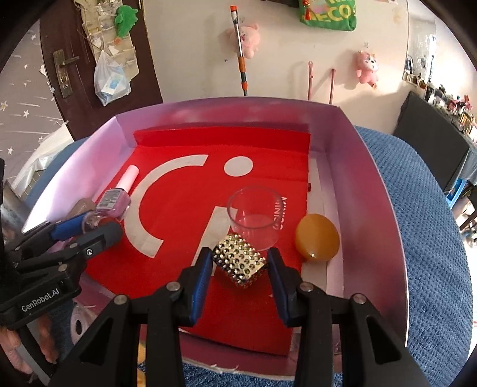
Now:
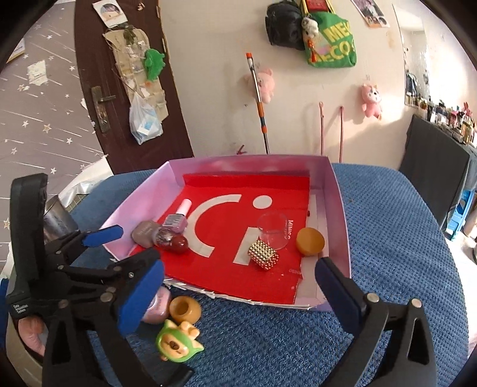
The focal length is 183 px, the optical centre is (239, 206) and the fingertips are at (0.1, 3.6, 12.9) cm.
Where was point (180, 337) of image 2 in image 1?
out of view
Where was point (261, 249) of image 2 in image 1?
[235, 251]
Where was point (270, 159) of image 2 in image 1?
[253, 104]
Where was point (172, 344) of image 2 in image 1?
out of view
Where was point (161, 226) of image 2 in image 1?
[93, 209]
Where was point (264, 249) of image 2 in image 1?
[241, 251]
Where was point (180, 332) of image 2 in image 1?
out of view
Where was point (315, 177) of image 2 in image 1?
[316, 135]
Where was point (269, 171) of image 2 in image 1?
[250, 122]
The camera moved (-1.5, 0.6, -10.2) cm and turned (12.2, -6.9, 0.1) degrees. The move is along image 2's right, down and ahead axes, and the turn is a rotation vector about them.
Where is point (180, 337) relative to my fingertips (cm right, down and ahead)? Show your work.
Same point in image 1: out of view, so can't triangulate
Depth by eye ≈ 13.2 cm
Right of the camera ≈ -5.4 cm
Down from the camera ≈ 12.2 cm
Offset = (right, down, depth) - fingertips = (-5.4, 12.2, 13.2) - (0.1, 3.6, 12.9) = (-5.5, 8.6, 0.3) cm
If I closed now, would that point be between the fingertips? no
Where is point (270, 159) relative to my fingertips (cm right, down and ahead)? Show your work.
Same point in image 1: (253, 104)
Lens distortion: too large to triangulate
Depth by eye ≈ 30.1 cm
Right of the camera ≈ 5.3 cm
Down from the camera ≈ -8.1 cm
Offset = (right, down, depth) - fingertips = (5.3, -8.1, 30.1) - (0.1, 3.6, 12.9) = (5.2, -11.7, 17.2) cm
If I closed now, would that point be between the fingertips? no
